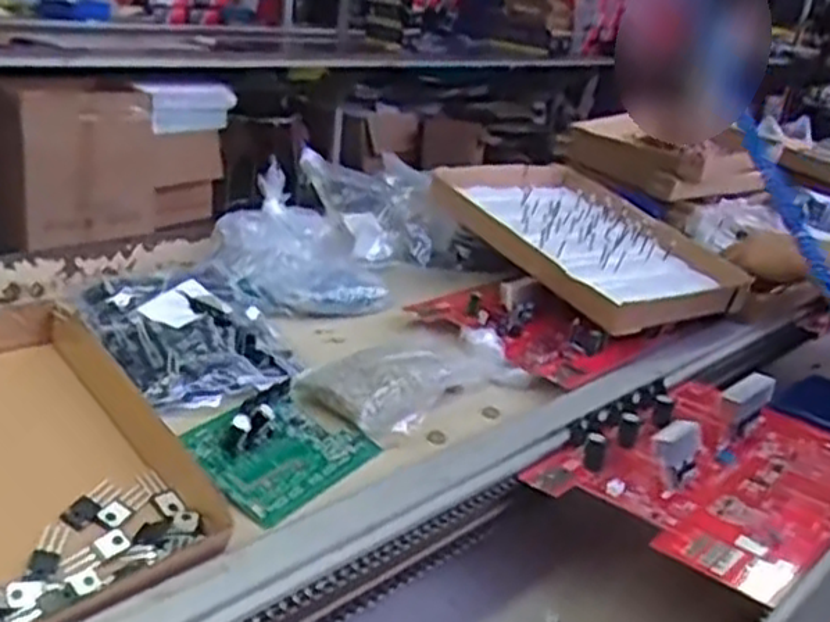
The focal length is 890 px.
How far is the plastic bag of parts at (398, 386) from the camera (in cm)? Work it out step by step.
Endpoints: (304, 399), (488, 330)
Physical size ≈ 16.9 cm
Size in the image = √((488 - 304)² + (399 - 330)²) = 197 px
Distance = focal length × physical size / size in the image = 890 × 16.9 / 197 = 76.4 cm
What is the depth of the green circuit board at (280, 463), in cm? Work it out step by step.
Endpoints: (232, 504), (348, 423)
Physical size ≈ 10.3 cm
Size in the image = √((348 - 232)² + (504 - 423)²) = 141 px
Distance = focal length × physical size / size in the image = 890 × 10.3 / 141 = 65.0 cm
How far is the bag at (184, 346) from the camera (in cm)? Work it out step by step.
Endpoints: (76, 299), (298, 368)
Physical size ≈ 20.0 cm
Size in the image = √((298 - 76)² + (368 - 299)²) = 232 px
Distance = focal length × physical size / size in the image = 890 × 20.0 / 232 = 76.7 cm
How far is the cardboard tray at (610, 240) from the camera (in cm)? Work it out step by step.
Endpoints: (442, 167), (693, 319)
Physical size ≈ 33.4 cm
Size in the image = √((693 - 442)² + (319 - 167)²) = 293 px
Distance = focal length × physical size / size in the image = 890 × 33.4 / 293 = 101.5 cm
